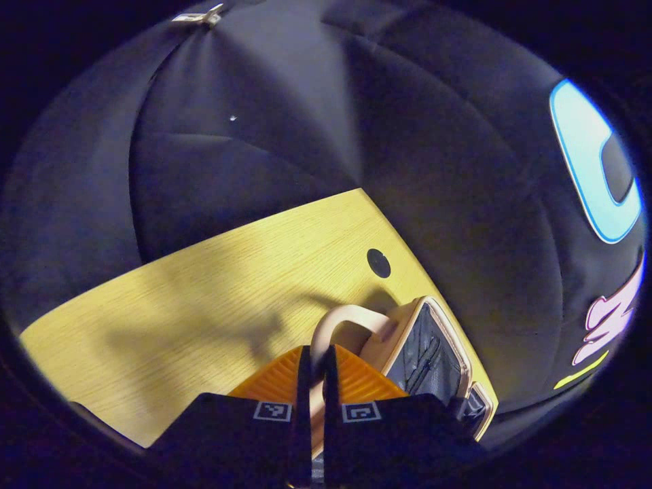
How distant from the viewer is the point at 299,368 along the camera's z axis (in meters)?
0.100

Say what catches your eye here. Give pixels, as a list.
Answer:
- handle (348, 316)

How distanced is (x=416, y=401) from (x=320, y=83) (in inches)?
16.14

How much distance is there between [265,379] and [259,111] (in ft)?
1.322

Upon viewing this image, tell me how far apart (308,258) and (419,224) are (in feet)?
0.812

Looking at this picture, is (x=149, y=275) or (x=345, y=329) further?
(x=345, y=329)

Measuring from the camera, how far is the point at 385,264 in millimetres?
351

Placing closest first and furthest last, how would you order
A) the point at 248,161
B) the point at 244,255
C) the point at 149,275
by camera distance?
the point at 149,275
the point at 244,255
the point at 248,161

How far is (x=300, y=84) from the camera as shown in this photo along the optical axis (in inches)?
10.08

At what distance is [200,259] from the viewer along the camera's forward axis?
17.5 centimetres

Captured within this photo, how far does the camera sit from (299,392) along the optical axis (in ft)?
0.252

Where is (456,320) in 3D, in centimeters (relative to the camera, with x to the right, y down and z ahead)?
(31.9, 20.8, 44.0)

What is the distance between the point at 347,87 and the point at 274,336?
393 millimetres

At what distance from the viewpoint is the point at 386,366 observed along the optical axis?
0.152 m

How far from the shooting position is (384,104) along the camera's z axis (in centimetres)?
27.2

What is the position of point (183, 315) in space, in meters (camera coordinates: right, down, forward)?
(-0.113, 0.063, 0.140)

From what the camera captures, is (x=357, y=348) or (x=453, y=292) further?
(x=453, y=292)

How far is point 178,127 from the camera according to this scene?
266 millimetres
